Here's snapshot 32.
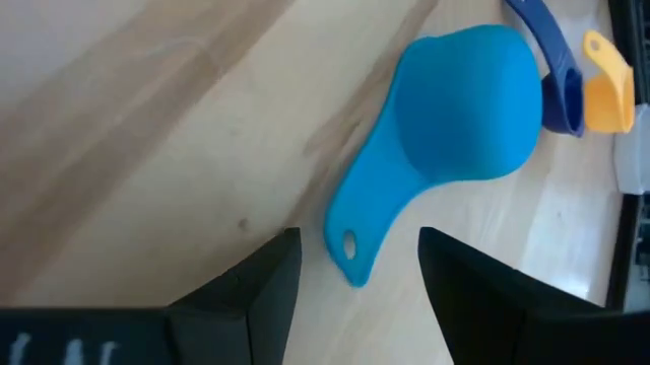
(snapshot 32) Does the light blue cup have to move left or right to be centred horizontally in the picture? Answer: left
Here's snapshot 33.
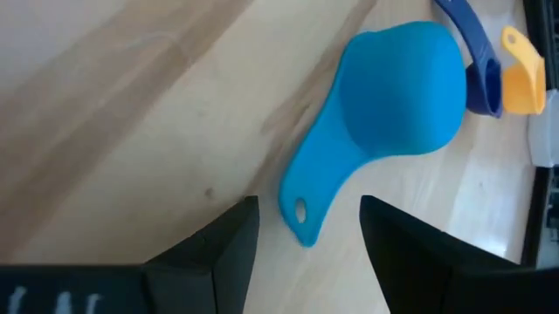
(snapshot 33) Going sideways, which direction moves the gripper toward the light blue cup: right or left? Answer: right
